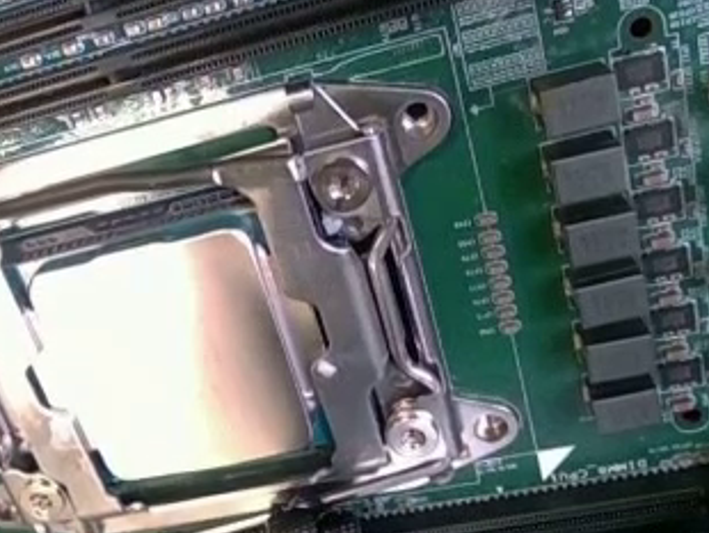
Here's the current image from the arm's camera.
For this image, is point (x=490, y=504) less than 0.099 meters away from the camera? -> No
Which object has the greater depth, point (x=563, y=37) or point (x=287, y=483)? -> Point (x=287, y=483)
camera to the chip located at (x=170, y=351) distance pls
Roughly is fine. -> Roughly 0.14 meters
